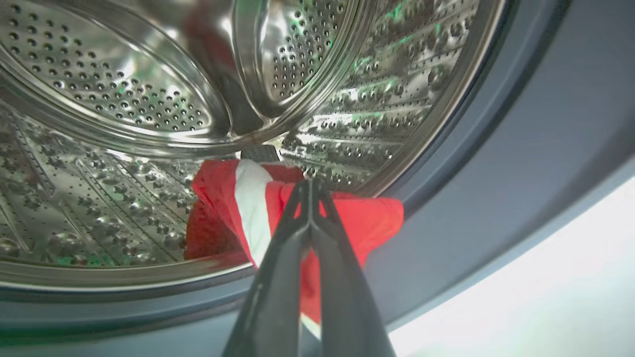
Question: how far away is point x=220, y=51 from point x=504, y=163
Give it in mm.
Answer: 379 millimeters

Question: Find the depth of point x=539, y=115. Give it in mm.
Answer: 123 millimeters

Question: How far is point x=285, y=15 beyond point x=484, y=144 as seen from the camera (mm)?
Answer: 215 millimeters

Question: From the camera's point of view, is point x=564, y=23 or point x=220, y=51 farther away?
Answer: point x=220, y=51

Question: Between point x=504, y=163 and point x=582, y=175, which is nearer the lens?
Answer: point x=582, y=175

